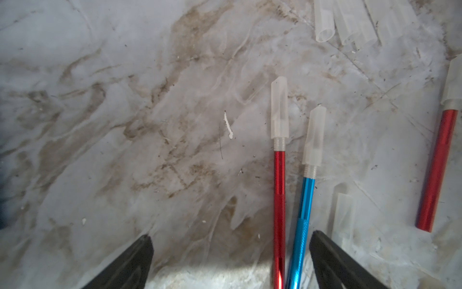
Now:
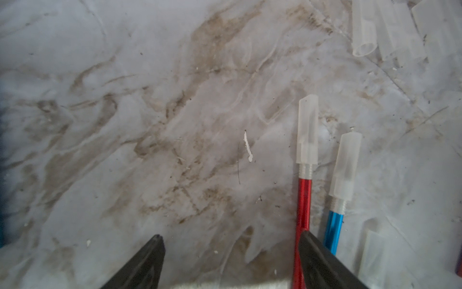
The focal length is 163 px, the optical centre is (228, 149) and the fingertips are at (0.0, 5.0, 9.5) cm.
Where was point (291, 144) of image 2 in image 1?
[267, 121]
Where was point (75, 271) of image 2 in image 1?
[73, 248]
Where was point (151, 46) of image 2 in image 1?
[135, 38]
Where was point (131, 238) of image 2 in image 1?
[124, 214]
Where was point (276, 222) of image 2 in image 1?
[257, 191]
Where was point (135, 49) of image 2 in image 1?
[119, 41]
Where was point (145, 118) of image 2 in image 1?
[132, 104]
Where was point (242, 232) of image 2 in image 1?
[227, 202]
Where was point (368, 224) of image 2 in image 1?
[338, 188]
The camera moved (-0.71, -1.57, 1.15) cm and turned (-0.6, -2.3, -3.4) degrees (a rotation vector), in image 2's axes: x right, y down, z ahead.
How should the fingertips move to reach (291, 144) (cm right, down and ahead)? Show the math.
Same point in image 1: (267, 121)
Lens distortion: small
Corrected for the turn = (267, 121) rotated by (0.6, 2.3, 3.4) degrees = (276, 122)
Parallax in y = 122 - 144 = -22 px
Pixels from centre = 122 - 149 = -27 px
Depth = (focal length × move down - pixels from centre × move ahead) / parallax = (163 × (-1.57) - (-27) × 1.15) / (-22) = (-255.91 - (-31.05)) / (-22) = -224.86 / (-22) = 10.2 cm
Right of the camera = (x - centre x) × depth / focal length = (291 - 228) × 10.2 / 163 = 3.9 cm
Down from the camera = (y - centre y) × depth / focal length = (144 - 149) × 10.2 / 163 = -0.3 cm
From the fingertips = (right, down, depth) - fingertips = (3.9, -0.3, 10.2) - (0.0, 5.0, 9.5) = (3.9, -5.3, 0.7) cm
If I closed now, would that point be between the fingertips? no
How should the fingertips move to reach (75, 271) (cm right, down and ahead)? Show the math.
Same point in image 1: (73, 248)
Lens distortion: small
Corrected for the turn = (73, 248) rotated by (0.6, 2.3, 3.4) degrees = (81, 233)
Parallax in y = 233 - 271 = -38 px
Pixels from centre = 233 - 149 = 84 px
Depth = (focal length × move down - pixels from centre × move ahead) / parallax = (163 × (-1.57) - 84 × 1.15) / (-38) = (-255.91 - 96.6) / (-38) = -352.51 / (-38) = 9.3 cm
Right of the camera ≈ -8.8 cm
Down from the camera ≈ 6.5 cm
From the fingertips = (right, down, depth) - fingertips = (-8.8, 6.5, 9.3) - (0.0, 5.0, 9.5) = (-8.8, 1.5, -0.2) cm
If I closed now, would that point be between the fingertips? no
